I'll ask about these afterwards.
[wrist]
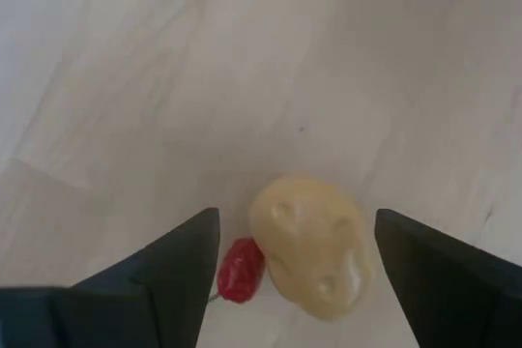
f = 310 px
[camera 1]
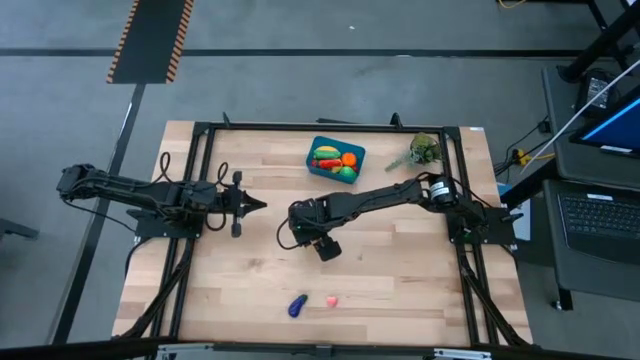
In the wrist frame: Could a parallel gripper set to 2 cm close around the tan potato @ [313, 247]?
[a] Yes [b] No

b

